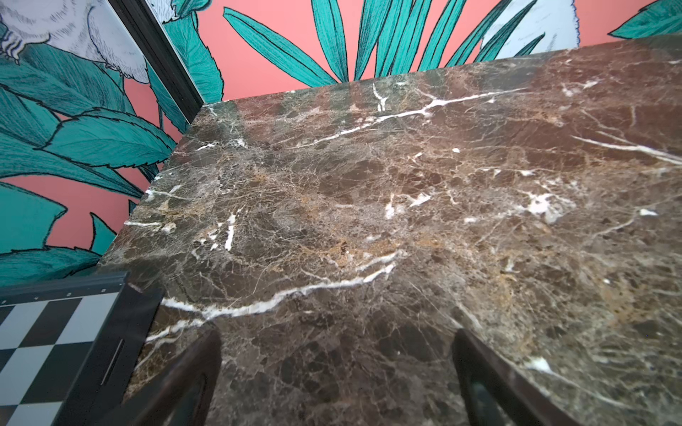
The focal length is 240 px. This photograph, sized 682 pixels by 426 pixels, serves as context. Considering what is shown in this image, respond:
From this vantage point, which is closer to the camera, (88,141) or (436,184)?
(436,184)

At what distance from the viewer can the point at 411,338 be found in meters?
0.15

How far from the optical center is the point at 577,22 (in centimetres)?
33.5

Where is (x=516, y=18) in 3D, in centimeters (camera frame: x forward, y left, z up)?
(33.4, -25.6, 24.5)

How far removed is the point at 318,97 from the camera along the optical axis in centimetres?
35.2

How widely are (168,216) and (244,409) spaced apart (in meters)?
0.19

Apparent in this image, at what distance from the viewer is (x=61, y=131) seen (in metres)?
0.25

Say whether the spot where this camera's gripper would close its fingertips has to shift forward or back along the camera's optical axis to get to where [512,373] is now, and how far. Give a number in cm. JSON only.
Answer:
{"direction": "back", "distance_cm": 2.6}

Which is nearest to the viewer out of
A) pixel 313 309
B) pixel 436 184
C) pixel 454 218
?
pixel 313 309

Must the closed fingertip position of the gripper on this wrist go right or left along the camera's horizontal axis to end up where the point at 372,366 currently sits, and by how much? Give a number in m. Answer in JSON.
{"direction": "right", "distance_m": 0.024}

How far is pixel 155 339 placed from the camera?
176mm

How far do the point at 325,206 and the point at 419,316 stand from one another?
11.6cm

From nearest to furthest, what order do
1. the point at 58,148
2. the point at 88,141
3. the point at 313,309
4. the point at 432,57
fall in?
the point at 313,309 → the point at 58,148 → the point at 88,141 → the point at 432,57

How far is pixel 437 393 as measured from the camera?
132 millimetres

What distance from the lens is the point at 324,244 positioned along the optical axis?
20.2cm

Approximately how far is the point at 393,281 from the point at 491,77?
0.976 ft

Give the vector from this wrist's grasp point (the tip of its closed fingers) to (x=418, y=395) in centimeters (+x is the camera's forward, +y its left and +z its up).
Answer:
(3.9, -4.8, -4.8)

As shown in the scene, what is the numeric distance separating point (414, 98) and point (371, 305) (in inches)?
10.02

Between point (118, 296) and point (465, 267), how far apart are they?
24.0 centimetres

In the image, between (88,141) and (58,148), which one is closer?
(58,148)

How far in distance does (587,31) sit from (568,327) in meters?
0.43

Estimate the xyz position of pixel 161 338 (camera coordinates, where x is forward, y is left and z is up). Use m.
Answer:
(0.176, 0.127, -0.091)

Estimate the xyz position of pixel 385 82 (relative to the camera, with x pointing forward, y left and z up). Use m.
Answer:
(0.347, -0.075, 0.167)

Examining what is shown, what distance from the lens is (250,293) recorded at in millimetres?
186

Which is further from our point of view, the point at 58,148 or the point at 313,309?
the point at 58,148

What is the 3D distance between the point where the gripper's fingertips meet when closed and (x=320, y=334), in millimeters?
73

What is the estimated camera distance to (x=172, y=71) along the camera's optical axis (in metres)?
0.38
